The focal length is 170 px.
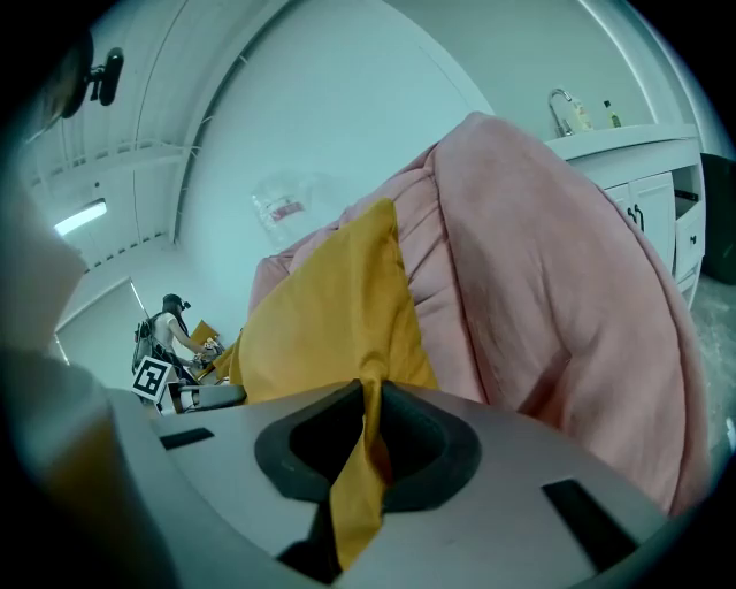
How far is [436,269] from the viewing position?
0.238 m

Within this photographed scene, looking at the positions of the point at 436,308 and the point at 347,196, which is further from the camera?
the point at 347,196

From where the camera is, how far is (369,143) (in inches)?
28.44

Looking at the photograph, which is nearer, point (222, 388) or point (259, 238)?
point (222, 388)

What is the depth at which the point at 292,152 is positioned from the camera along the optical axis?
2.831ft

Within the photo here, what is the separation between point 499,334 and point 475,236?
0.106 meters

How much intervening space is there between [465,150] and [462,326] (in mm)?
227

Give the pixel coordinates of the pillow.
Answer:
(328, 322)

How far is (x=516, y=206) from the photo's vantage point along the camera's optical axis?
11.6cm

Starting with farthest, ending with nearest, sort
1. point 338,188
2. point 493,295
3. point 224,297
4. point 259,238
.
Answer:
1. point 224,297
2. point 259,238
3. point 338,188
4. point 493,295

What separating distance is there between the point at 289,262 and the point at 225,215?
1707 mm

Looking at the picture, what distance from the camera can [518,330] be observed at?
12.7 cm

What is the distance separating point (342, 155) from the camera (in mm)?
797

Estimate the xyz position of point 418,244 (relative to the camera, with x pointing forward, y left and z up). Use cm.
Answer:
(24.6, -6.9, 7.6)

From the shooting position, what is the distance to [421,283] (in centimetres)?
24.8

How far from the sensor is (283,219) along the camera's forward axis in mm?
768

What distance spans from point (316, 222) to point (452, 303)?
888mm

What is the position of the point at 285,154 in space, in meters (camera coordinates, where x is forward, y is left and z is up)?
(0.882, 0.566, 0.931)
